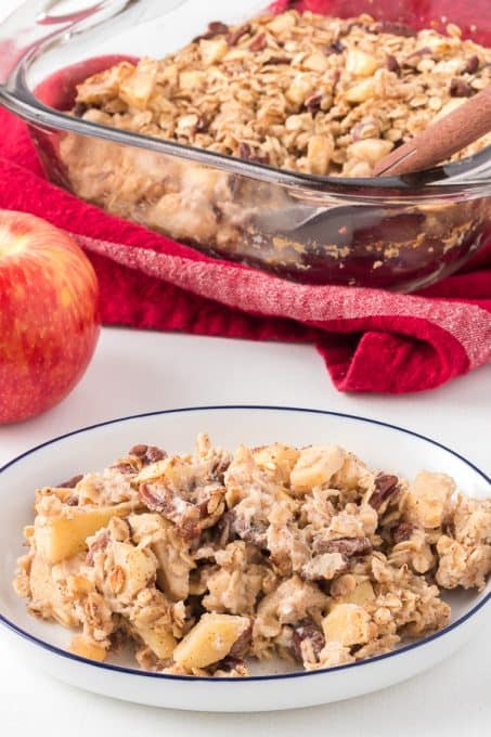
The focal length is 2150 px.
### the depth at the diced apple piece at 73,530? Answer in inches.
25.4 inches

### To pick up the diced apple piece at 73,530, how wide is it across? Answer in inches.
0.5 inches

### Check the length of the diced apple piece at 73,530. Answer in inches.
1.2 inches

